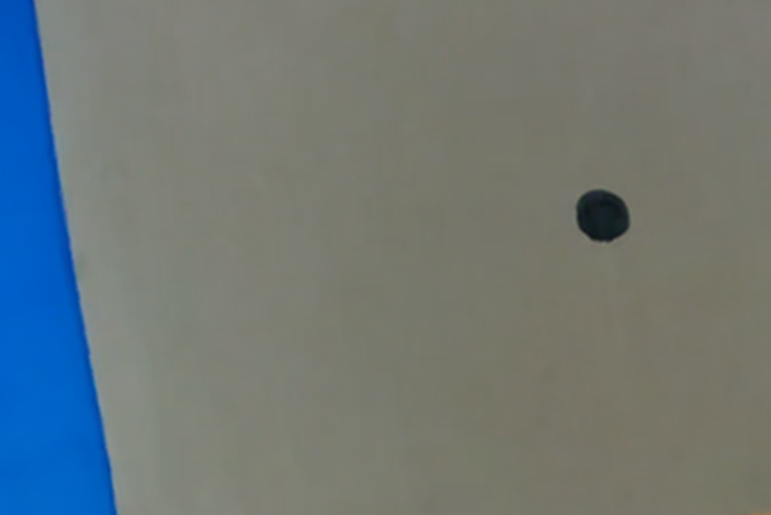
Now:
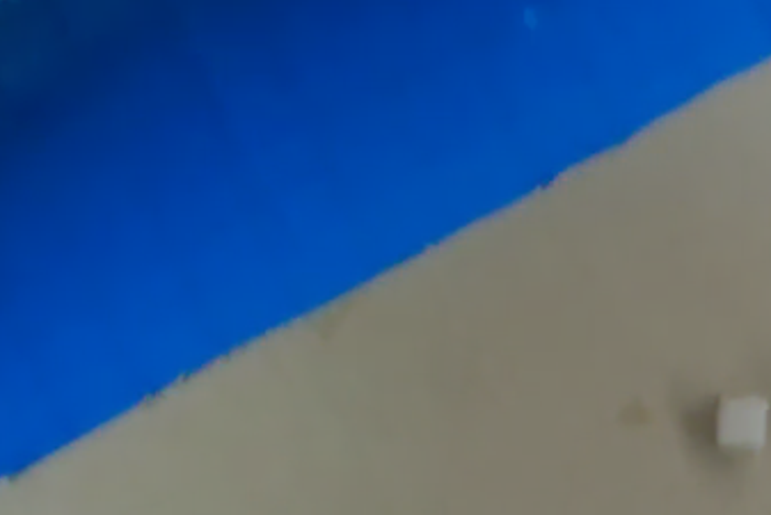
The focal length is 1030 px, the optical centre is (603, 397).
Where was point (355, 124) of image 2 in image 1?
out of view
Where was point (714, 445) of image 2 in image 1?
out of view
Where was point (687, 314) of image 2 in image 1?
out of view
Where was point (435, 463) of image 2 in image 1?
[636, 28]
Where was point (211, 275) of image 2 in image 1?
out of view
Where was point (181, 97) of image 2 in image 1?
out of view
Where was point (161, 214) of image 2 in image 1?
out of view
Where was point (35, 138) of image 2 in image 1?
out of view
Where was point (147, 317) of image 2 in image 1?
out of view
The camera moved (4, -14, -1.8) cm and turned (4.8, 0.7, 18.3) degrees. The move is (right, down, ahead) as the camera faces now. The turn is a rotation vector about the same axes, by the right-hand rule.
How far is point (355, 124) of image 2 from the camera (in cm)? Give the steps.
In image 1: out of view, so can't triangulate
Estimated depth ≈ 45.2 cm
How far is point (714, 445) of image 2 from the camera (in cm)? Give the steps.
In image 1: out of view, so can't triangulate
Estimated depth ≈ 44.6 cm
